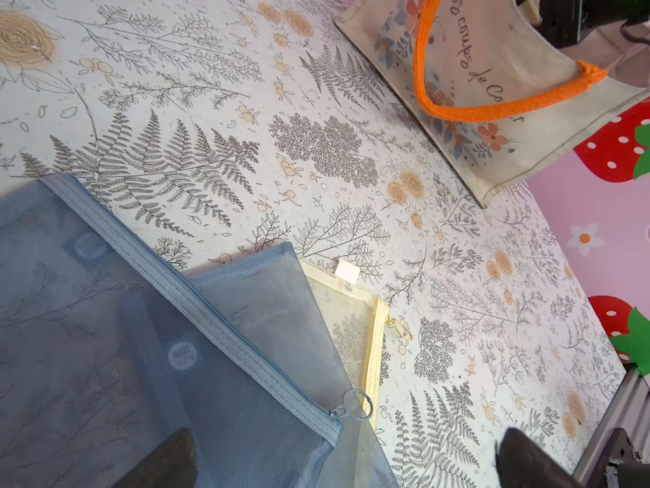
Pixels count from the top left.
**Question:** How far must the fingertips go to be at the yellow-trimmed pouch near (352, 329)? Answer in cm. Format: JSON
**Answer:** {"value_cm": 16.8}

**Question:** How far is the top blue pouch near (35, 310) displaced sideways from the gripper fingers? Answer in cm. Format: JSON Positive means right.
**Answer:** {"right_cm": -16.3}

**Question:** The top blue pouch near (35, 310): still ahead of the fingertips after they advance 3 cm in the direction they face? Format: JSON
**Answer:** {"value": true}

